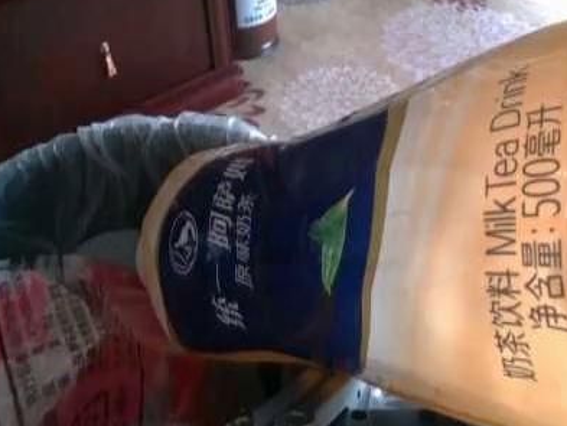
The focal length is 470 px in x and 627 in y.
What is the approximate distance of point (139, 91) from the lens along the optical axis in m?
1.087

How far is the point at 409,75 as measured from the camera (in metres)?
1.244

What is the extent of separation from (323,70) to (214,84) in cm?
30.6

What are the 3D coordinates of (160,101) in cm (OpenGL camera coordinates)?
(-26.9, 18.8, -111.2)

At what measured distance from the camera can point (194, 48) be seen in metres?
1.134

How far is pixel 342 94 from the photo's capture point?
1.202 m

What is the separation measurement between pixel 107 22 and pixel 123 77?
0.093m

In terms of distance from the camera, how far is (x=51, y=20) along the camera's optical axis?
93.0 cm

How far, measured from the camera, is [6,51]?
2.964ft

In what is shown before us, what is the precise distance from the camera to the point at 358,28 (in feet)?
4.829

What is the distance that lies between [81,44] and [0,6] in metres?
0.136

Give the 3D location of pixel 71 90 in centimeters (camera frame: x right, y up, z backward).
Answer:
(-41.0, 18.2, -99.8)

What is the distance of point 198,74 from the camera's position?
116.7 cm

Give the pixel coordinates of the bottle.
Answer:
(469,238)
